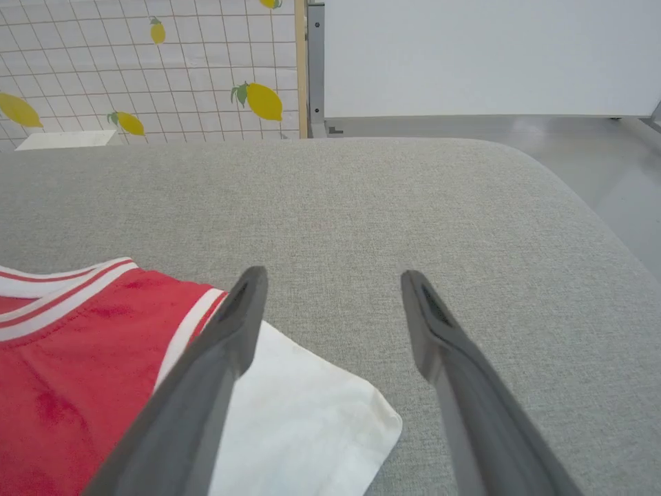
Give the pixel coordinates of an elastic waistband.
No elastic waistband in view.
Give the depth of the lemon-print wall @ x=87, y=61 relative to the camera. Measure in centimetres.
Around 72.3 centimetres.
What's the camera depth reading for pixel x=628, y=131 (centimetres)?
Around 118.1 centimetres.
